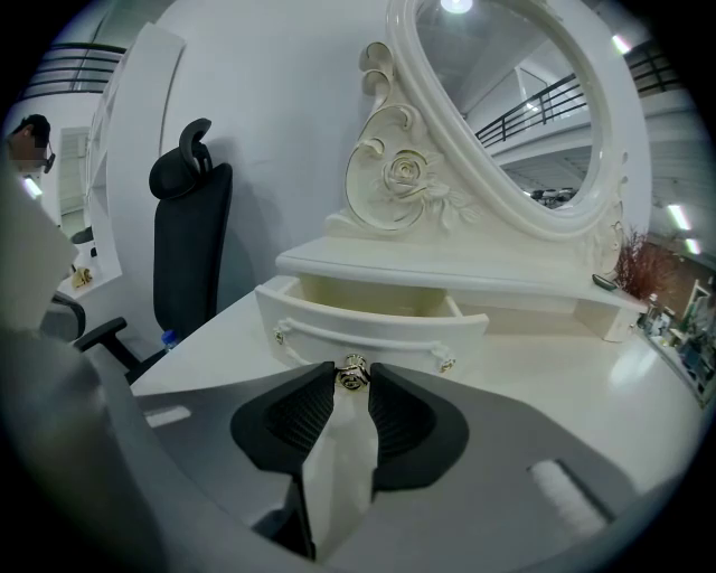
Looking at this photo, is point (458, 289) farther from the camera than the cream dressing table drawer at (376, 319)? Yes
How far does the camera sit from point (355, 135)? 255 mm
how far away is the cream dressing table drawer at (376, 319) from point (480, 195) 232 mm
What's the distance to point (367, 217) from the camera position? 234 mm
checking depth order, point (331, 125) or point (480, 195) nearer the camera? Point (480, 195)
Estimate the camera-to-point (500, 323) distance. 210 mm
